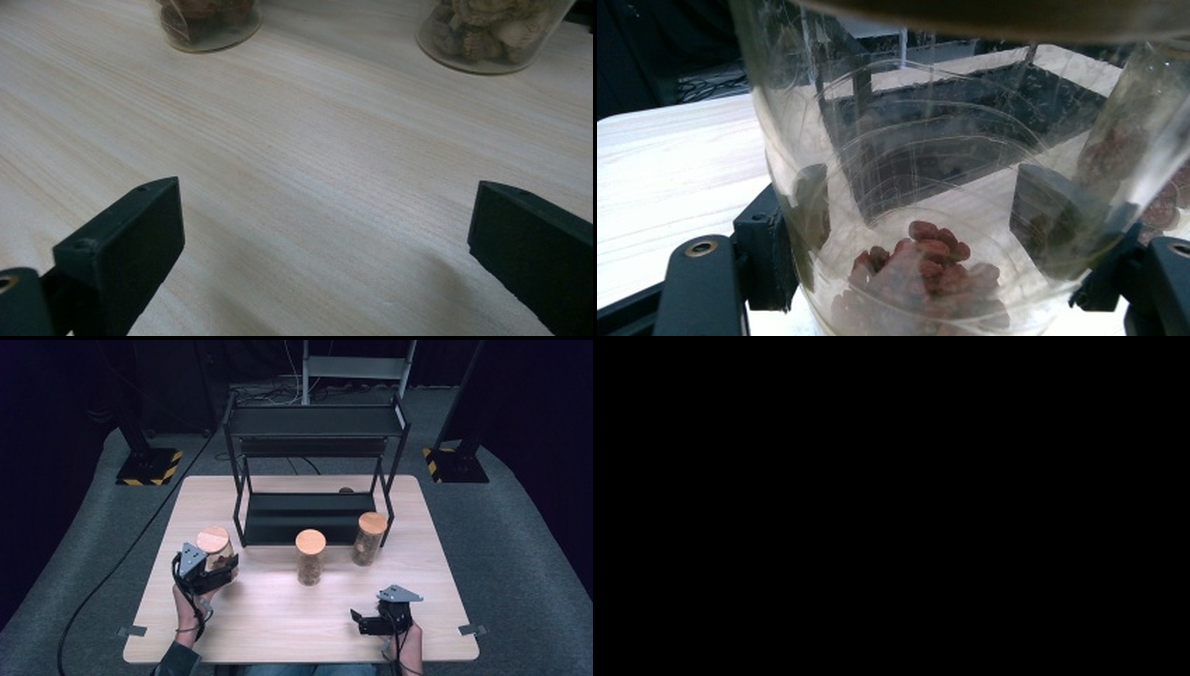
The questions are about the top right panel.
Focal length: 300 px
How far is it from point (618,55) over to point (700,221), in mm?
About 1436 mm.
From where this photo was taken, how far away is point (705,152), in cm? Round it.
Depth: 32 cm.
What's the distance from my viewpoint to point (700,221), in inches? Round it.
10 in, roughly.
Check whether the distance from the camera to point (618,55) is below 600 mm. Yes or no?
no
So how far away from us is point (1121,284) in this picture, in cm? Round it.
The depth is 7 cm.
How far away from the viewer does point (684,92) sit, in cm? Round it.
That's 186 cm.
